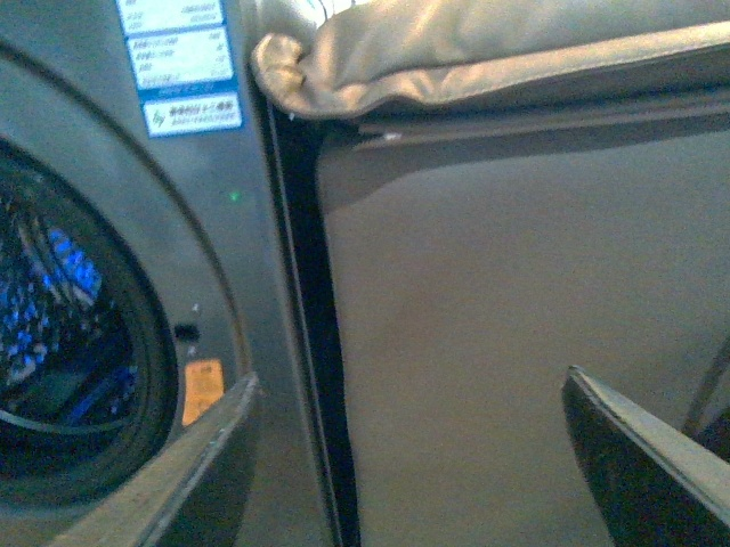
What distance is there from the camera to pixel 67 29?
27.8 centimetres

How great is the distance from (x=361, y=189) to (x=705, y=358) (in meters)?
0.31

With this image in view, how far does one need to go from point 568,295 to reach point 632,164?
0.10 metres

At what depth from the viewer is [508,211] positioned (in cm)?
33.2

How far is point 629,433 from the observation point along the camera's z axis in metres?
0.08

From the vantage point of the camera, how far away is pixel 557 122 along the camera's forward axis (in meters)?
0.31

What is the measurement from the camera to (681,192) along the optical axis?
319 mm

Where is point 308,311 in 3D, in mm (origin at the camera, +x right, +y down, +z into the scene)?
(-48, 28, 385)

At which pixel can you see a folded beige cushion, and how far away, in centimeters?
(456, 51), 29.2 centimeters

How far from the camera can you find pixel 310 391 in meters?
0.41

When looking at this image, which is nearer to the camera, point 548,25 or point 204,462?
point 204,462

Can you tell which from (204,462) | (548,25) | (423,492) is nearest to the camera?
(204,462)

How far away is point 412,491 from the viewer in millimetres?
445

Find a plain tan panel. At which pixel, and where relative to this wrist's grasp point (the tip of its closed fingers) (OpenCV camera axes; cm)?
(479, 320), offset (8.4, 1.1, 26.5)

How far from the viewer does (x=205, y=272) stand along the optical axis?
0.35 m

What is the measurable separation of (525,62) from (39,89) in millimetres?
314

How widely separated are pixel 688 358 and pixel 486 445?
7.12 inches

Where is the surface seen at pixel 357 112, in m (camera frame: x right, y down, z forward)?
(-0.005, -0.103, 0.279)

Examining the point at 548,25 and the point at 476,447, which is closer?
the point at 548,25
